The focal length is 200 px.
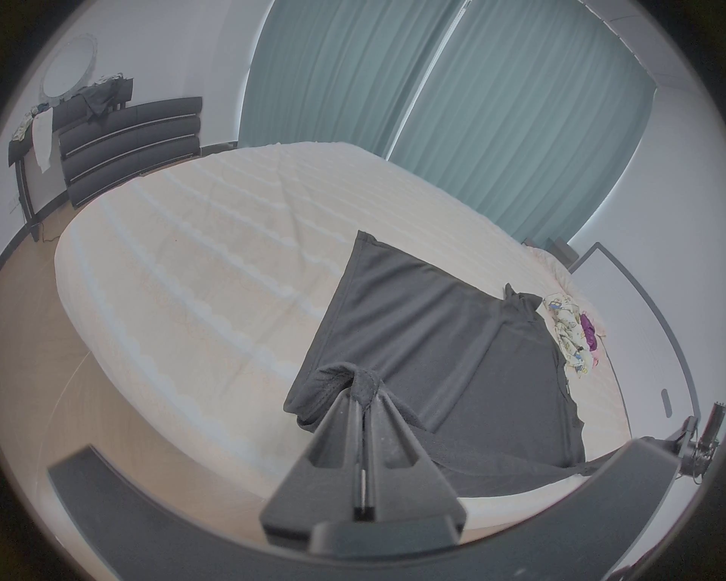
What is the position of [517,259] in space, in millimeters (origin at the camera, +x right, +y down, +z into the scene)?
(747, -147, 790)

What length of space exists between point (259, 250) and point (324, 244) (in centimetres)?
10.2

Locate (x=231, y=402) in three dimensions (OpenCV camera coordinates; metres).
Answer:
(-0.107, 0.092, 0.130)

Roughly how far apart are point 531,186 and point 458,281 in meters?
1.593

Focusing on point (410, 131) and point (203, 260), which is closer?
point (203, 260)

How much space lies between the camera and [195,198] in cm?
26.8

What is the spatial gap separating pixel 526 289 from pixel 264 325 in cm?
78.4

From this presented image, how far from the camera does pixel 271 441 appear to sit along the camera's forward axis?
12.4 centimetres

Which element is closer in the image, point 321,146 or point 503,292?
point 503,292

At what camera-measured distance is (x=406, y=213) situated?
549 mm

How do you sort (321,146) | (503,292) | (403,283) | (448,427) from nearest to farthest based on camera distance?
1. (448,427)
2. (403,283)
3. (503,292)
4. (321,146)

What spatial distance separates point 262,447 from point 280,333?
10.6cm

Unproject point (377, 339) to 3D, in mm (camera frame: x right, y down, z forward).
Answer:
(18, 56, 219)

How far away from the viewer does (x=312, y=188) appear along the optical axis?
436 millimetres

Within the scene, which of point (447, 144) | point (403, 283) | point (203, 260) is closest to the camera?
point (203, 260)

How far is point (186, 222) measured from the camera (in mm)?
228

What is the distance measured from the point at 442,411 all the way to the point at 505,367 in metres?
0.169

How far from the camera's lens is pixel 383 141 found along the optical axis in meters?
1.305

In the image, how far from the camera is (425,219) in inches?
22.97

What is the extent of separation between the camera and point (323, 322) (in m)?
0.214

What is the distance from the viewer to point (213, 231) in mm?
238

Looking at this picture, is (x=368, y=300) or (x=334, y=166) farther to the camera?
(x=334, y=166)

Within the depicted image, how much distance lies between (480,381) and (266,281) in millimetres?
308
